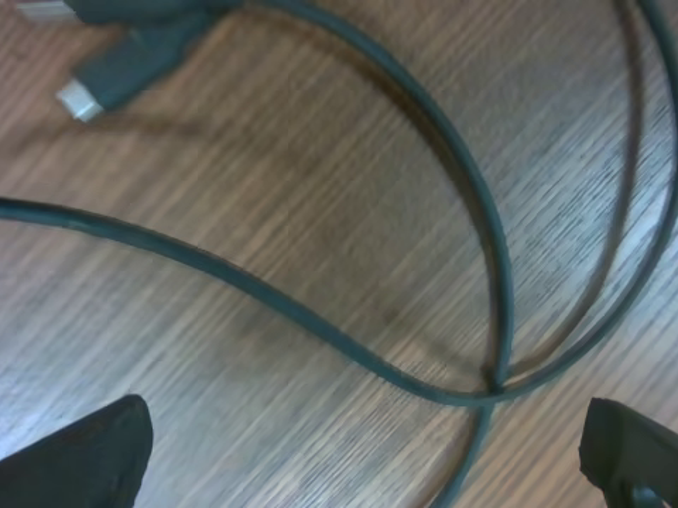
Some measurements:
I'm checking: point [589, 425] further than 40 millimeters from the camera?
Yes.
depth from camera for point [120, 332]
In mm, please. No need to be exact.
Approx. 128 millimeters.
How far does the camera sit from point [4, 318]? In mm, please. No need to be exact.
Approx. 125 millimeters.
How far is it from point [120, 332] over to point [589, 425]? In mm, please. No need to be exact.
Approx. 118 millimeters.
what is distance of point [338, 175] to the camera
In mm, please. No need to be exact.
Approx. 127 millimeters.
